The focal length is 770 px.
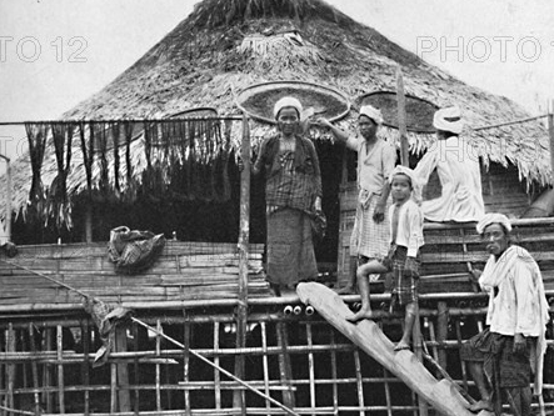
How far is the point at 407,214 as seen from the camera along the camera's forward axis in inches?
273

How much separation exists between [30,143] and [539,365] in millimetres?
5310

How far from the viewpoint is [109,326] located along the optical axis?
738 centimetres

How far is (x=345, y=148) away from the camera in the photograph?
345 inches

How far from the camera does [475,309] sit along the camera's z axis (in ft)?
24.0

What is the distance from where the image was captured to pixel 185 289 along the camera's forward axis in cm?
760

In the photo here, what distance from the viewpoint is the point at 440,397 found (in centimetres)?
669

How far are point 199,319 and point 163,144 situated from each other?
187 cm

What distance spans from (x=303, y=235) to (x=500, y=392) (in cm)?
241

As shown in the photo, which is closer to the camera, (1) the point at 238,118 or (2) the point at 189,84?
(1) the point at 238,118

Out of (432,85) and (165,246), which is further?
(432,85)

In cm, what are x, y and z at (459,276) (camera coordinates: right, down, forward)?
(175, 66, 730)

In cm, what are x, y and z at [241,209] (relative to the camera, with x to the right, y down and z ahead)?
(-35, 1, 762)

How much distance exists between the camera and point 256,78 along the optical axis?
9310 millimetres

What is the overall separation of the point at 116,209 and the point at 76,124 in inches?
62.3

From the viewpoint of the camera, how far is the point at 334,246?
366 inches

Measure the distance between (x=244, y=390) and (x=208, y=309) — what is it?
2.87 ft

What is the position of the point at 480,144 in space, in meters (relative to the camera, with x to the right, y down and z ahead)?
(2.39, -0.75, 8.98)

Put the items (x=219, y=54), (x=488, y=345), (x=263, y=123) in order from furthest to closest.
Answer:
(x=219, y=54) → (x=263, y=123) → (x=488, y=345)

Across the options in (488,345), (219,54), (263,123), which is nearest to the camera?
(488,345)

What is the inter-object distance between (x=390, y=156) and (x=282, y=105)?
1209 mm

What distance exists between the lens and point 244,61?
969 cm
